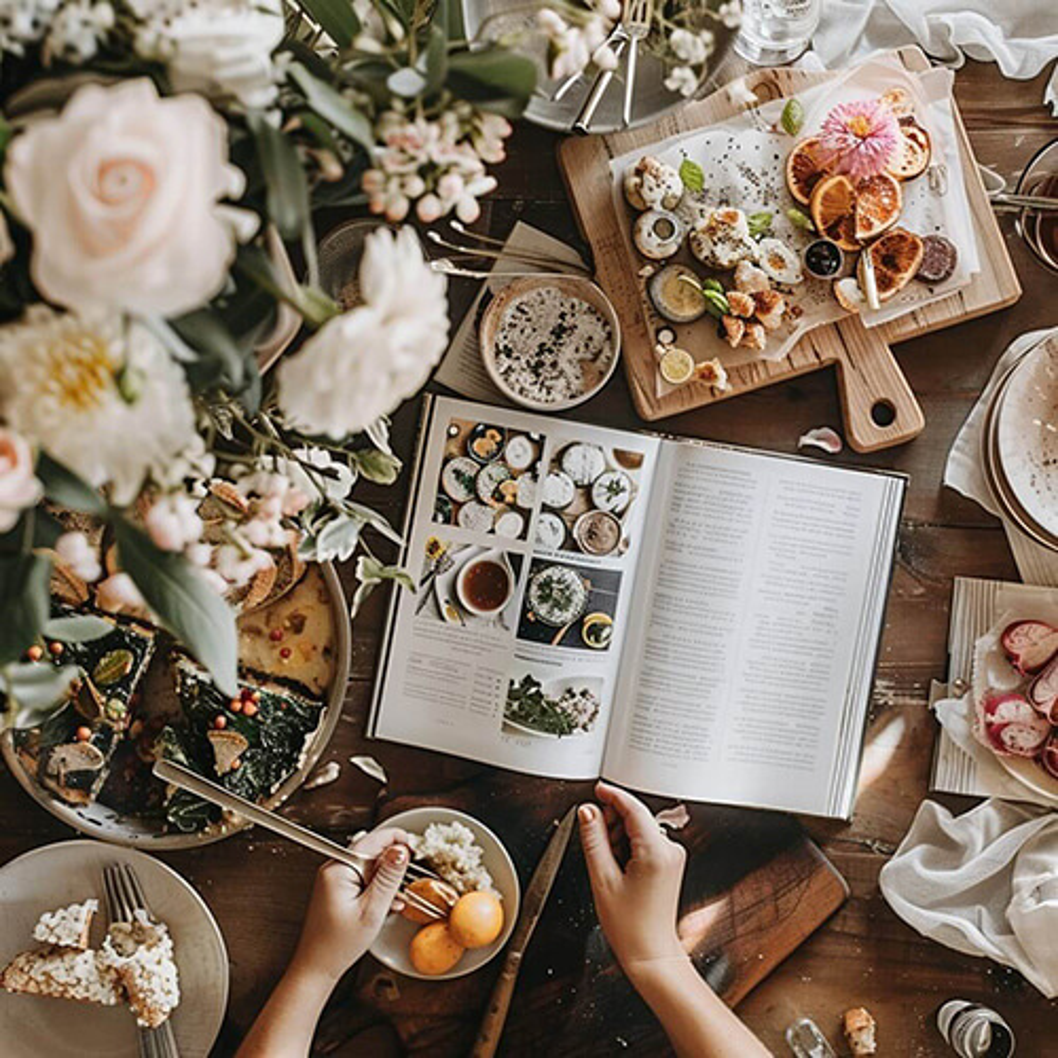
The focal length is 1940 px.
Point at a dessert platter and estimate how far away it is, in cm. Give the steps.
Location: (792, 235)
Opposite edges: (597, 265), (987, 210)
Size in pixels = sqrt((987 - 597)**2 + (265 - 210)**2) = 394 px
Real size ~ 31.1 cm
Distance from the camera = focal length * real size / size in pixels = 1940 * 31.1 / 394 = 153.1 cm
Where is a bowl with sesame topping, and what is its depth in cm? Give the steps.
Location: (551, 341)
Opposite edges: (483, 354), (618, 329)
Size in pixels = sqrt((618 - 483)**2 + (354 - 329)**2) = 137 px
Real size ~ 10.9 cm
Distance from the camera = focal length * real size / size in pixels = 1940 * 10.9 / 137 = 154.4 cm
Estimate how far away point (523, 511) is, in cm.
155.4
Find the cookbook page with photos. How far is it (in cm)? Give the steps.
Location: (515, 589)
Opposite edges: (489, 762), (544, 420)
Size in pixels = sqrt((544 - 489)**2 + (762 - 420)**2) = 346 px
Real size ~ 27.9 cm
Distance from the camera = focal length * real size / size in pixels = 1940 * 27.9 / 346 = 156.4 cm
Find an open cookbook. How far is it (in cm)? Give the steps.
Location: (640, 608)
Opposite edges: (403, 561), (877, 650)
Size in pixels = sqrt((877 - 403)**2 + (650 - 561)**2) = 482 px
Real size ~ 39.0 cm
Distance from the camera = focal length * real size / size in pixels = 1940 * 39.0 / 482 = 157.0 cm
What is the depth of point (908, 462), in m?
1.589
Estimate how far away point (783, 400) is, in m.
1.581
